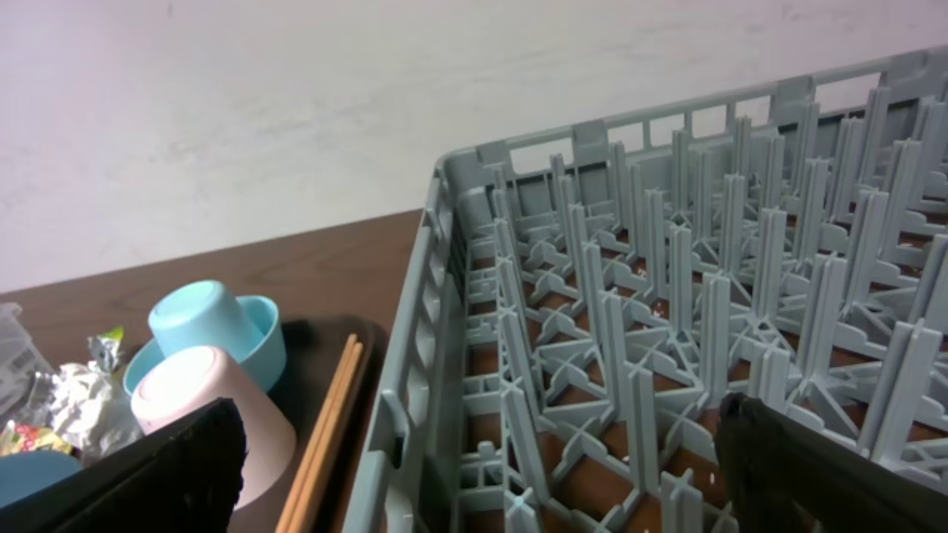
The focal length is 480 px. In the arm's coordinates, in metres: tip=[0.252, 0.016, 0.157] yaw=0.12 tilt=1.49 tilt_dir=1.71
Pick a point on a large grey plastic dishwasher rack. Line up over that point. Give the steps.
Large grey plastic dishwasher rack: at (646, 276)
Where the gripper would land: below the image
Offset right in the image: about 0.105 m
Offset up in the image: about 0.261 m
Image right, in the arm's axes = (cos(yaw), sin(yaw)) = (cos(0.12), sin(0.12)) = (0.993, 0.120)
Image up, in the arm's axes = (-sin(yaw), cos(yaw)) = (-0.120, 0.993)
Move = offset right * image right + offset up * image up = 0.105 * (0.993, 0.120) + 0.261 * (-0.120, 0.993) = (0.073, 0.272) m
Goal = tip + move = (0.252, 0.016) + (0.073, 0.272) = (0.325, 0.288) m
Length of the move = sqrt(0.073^2 + 0.272^2) = 0.282 m
Already lined up (within 0.02 m)? 0.282 >= 0.02, so no
